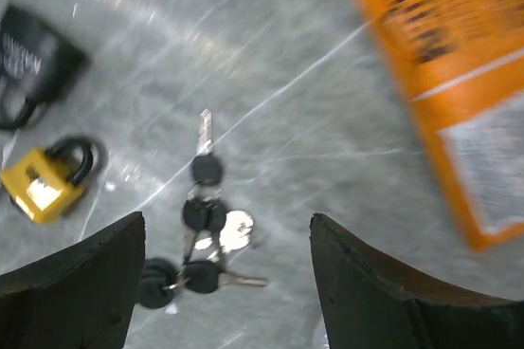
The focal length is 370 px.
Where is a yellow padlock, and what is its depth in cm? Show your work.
Pixel: (42, 184)
Opposite edges: (16, 204), (91, 152)
Apparent size = sqrt((91 - 16)^2 + (204 - 152)^2) = 91 px
True size ≈ 6.3 cm
Distance from the camera = focal length * true size / apparent size = 370 * 6.3 / 91 = 25.6 cm
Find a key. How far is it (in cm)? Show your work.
Pixel: (207, 167)
Opposite edges: (207, 109), (207, 185)
Apparent size = 185 - 109 = 76 px
True size ≈ 5.5 cm
Distance from the camera = focal length * true size / apparent size = 370 * 5.5 / 76 = 26.8 cm
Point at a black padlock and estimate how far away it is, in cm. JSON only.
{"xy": [29, 56], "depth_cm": 25.3}
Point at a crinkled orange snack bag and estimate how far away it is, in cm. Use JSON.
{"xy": [453, 21], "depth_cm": 19.5}
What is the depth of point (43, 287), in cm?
7.6
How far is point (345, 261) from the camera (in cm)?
9.7
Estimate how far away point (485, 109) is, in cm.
19.2
